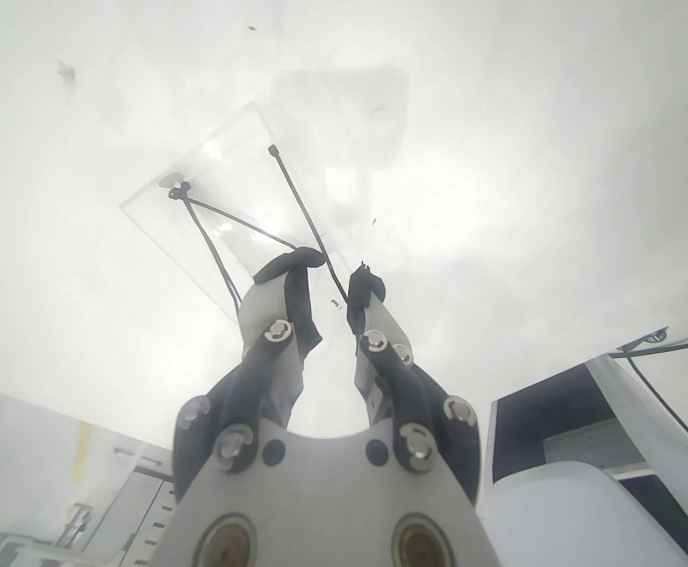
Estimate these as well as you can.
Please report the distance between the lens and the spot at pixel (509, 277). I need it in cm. about 17.2 cm
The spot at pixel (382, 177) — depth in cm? about 14.4 cm
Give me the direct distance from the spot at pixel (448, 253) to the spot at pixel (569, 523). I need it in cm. about 30.2 cm
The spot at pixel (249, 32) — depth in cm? about 11.4 cm
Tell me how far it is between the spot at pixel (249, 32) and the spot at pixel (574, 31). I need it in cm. about 14.4 cm
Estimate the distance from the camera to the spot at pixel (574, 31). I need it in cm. about 10.2 cm
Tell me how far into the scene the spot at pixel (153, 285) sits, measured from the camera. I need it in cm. about 21.4 cm
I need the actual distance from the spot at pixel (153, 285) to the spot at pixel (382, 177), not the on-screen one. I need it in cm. about 21.2 cm
